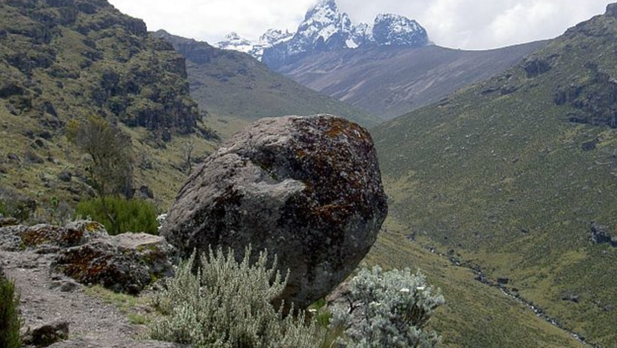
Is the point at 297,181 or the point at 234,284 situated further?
the point at 297,181

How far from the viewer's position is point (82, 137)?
112 ft

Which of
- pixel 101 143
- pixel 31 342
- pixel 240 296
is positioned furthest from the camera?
pixel 101 143

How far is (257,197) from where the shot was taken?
33.7 feet

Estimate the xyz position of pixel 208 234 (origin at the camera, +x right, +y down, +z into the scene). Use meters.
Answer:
(-1.96, 1.18, 10.36)

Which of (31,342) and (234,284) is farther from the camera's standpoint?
(234,284)

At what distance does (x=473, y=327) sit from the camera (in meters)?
71.2

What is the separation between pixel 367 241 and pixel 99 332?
5.42m

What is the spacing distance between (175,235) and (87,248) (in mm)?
1725

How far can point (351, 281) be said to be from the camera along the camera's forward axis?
8.15 m

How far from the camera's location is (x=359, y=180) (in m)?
10.9

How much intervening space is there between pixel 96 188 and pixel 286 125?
16.4 meters

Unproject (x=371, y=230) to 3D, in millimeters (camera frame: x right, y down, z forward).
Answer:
(1299, 1166, 10867)

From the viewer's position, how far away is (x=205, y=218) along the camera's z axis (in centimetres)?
1044

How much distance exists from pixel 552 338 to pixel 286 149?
270 feet

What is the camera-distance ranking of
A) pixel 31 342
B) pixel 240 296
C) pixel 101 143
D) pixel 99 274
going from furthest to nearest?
pixel 101 143 → pixel 99 274 → pixel 240 296 → pixel 31 342

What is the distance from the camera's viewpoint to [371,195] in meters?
11.1

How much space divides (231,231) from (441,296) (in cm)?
440

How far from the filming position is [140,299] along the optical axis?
9062 mm

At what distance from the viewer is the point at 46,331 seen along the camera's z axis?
20.8ft

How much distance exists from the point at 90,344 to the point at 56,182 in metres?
59.8

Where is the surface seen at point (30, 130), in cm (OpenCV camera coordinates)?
(-3901, -616, 7444)

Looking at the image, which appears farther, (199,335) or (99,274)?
(99,274)
